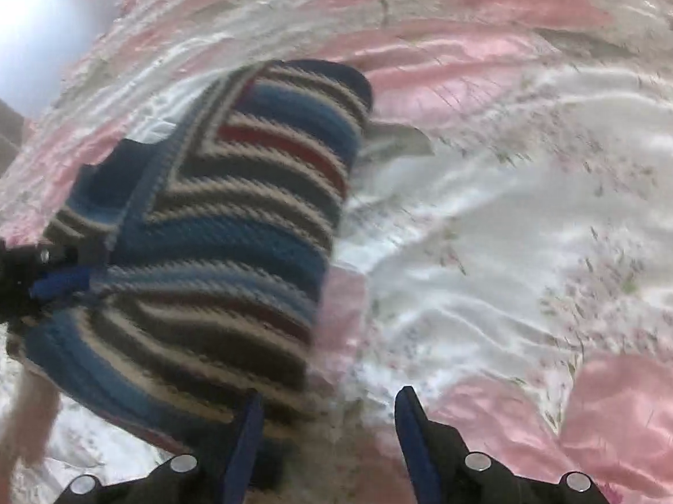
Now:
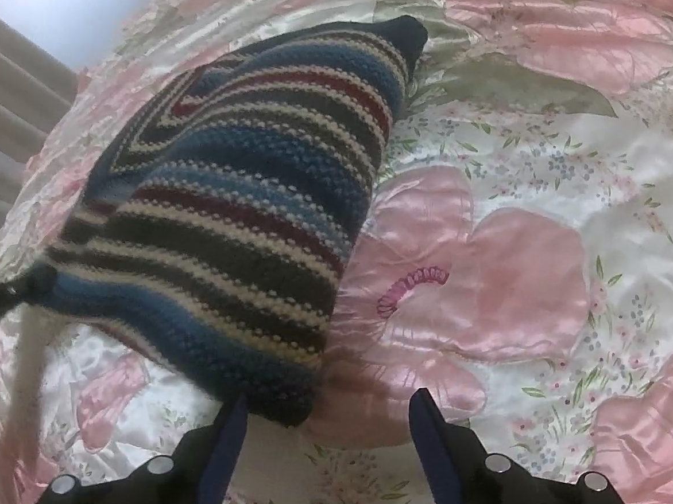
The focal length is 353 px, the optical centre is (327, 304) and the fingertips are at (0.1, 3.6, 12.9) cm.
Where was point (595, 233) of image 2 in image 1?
[380, 275]
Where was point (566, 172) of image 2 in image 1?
[363, 221]
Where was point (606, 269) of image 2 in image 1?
[383, 308]
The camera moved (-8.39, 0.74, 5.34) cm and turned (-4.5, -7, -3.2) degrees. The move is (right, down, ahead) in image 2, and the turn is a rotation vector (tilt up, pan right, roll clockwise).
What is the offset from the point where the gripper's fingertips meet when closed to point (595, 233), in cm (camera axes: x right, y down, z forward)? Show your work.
Same point in image 1: (380, 275)
Lens distortion: too large to triangulate
Depth by eye: about 14.2 cm
Right of the camera: about 14.0 cm
Down from the camera: about -3.7 cm
From the fingertips = (right, down, depth) - fingertips = (14.0, -3.7, 14.2) - (0.1, 3.6, 12.9) = (13.9, -7.3, 1.3) cm
Between the fingers? no
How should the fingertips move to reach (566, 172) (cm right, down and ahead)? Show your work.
Same point in image 1: (363, 221)
Lens distortion: too large to triangulate
Depth by eye: about 15.6 cm
Right of the camera: about 13.6 cm
Down from the camera: about -7.5 cm
From the fingertips = (right, down, depth) - fingertips = (13.6, -7.5, 15.6) - (0.1, 3.6, 12.9) = (13.5, -11.1, 2.7) cm
Between the fingers? no
